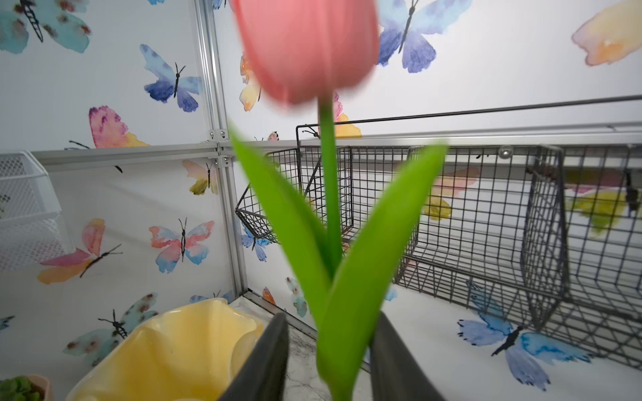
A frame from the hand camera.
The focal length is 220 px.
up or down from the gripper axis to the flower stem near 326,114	up
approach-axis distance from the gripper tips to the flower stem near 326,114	0.7 in
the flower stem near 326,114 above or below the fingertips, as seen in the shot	above
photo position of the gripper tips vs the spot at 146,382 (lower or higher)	higher
